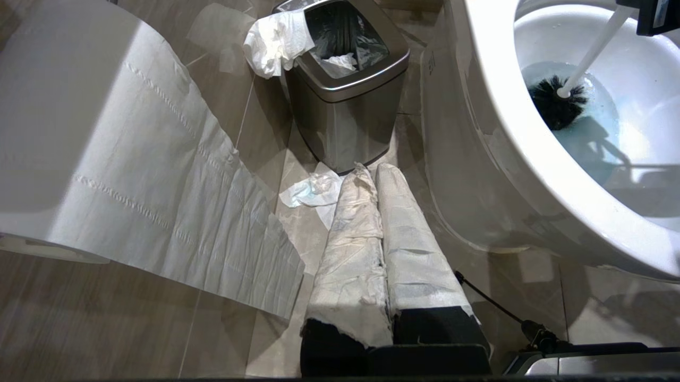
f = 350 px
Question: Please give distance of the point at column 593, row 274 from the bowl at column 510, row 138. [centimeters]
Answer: 61.4 centimetres

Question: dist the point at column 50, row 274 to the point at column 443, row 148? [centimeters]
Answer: 64.2 centimetres

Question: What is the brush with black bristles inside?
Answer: The toilet bowl

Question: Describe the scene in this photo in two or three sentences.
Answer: The view looks down at a bathroom floor with brownish tiles, with a white toilet on the right and a trash bin near the top. A long sheet of white paper hangs down on the left, and a black-bristled brush is in the toilet. Two gripper fingers wrapped in worn, pale tape reach in from the bottom edge, and crumpled paper lies by the bin.

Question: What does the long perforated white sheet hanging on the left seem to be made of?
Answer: Paper

